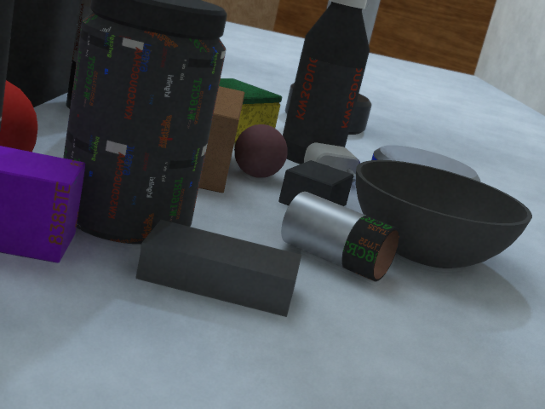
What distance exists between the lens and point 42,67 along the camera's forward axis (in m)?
0.628

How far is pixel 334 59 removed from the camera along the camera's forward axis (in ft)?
2.026

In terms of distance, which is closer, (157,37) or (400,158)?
(157,37)

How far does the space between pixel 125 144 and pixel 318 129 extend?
0.891 feet

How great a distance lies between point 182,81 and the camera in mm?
387

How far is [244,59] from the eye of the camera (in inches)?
44.80

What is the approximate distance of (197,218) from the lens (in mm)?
473

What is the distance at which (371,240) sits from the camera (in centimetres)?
42.6

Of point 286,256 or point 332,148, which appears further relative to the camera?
point 332,148

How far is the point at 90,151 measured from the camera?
396mm

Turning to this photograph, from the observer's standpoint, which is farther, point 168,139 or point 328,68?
point 328,68

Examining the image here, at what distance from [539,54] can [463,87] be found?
0.457 feet

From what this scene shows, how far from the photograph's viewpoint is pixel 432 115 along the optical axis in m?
1.030

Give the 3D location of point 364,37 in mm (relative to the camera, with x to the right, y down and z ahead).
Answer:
(74, -135, 627)

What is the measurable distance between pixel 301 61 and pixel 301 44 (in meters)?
0.856

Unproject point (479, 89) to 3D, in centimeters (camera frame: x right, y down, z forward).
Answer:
(38.1, -21.3, 142.7)

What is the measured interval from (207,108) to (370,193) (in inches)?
4.71
